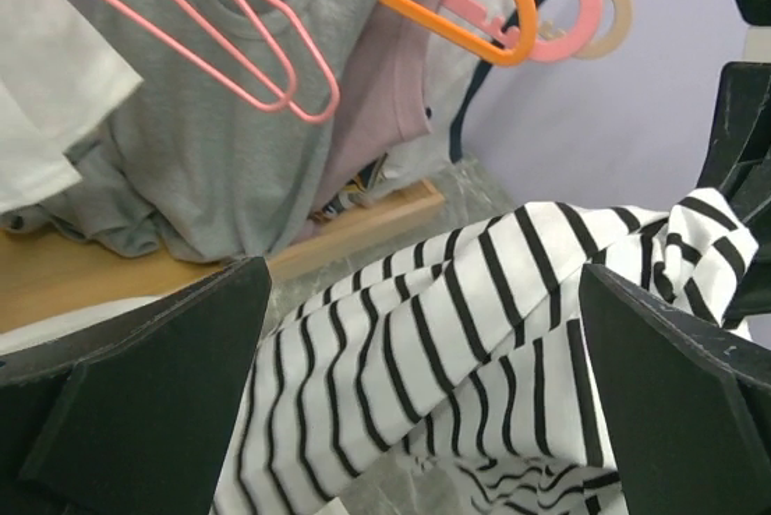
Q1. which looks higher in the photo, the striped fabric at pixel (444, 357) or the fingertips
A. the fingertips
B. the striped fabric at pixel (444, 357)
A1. A.

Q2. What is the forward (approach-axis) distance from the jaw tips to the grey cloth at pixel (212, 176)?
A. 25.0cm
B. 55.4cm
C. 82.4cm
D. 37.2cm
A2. A.

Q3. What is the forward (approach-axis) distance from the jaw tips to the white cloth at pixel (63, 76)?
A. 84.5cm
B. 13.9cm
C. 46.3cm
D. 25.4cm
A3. B.

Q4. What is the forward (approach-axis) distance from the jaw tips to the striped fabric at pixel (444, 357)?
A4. 0.6cm

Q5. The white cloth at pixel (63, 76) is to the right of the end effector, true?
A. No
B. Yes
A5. A.

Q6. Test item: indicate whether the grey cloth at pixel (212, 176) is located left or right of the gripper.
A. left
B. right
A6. A.

